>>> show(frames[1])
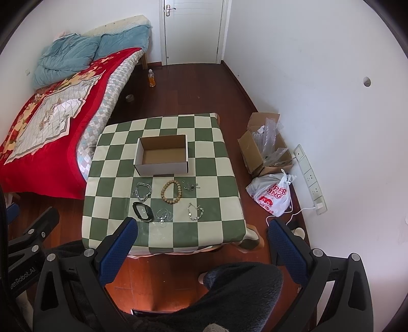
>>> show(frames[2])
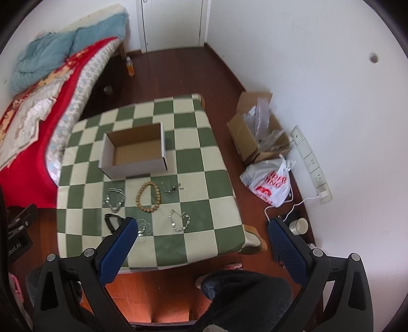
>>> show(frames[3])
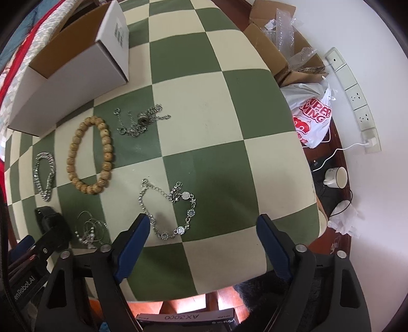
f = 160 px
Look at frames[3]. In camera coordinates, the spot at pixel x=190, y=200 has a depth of 13 cm.
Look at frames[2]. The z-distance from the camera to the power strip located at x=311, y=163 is 68 cm.
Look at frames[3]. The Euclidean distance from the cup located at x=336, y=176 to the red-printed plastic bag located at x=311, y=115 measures 28 cm.
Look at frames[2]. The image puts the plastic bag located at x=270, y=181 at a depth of 71 cm.
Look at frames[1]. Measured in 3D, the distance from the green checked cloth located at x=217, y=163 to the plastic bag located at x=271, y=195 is 44 cm.
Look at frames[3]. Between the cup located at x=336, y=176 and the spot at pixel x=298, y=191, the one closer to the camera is the spot at pixel x=298, y=191.
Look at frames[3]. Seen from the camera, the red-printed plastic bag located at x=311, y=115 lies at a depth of 40 cm.
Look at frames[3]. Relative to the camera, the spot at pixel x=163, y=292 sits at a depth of 13 cm.
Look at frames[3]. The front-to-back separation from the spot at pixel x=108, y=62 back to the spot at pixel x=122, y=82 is 4 cm.
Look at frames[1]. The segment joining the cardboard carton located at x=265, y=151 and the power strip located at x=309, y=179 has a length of 38 cm.
